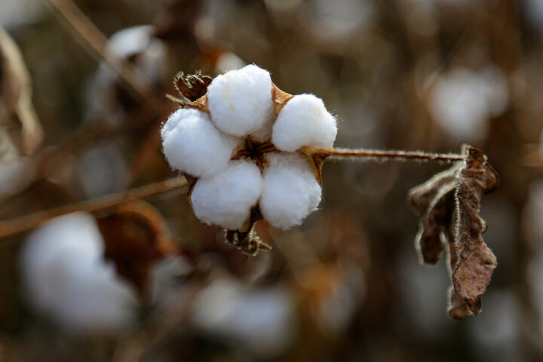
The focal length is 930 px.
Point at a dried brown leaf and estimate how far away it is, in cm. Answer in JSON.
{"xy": [458, 228], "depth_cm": 36.8}
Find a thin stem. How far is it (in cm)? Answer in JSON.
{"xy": [393, 154], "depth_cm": 36.8}
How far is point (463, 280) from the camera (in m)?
0.36
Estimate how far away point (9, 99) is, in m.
0.48
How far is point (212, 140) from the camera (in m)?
0.35
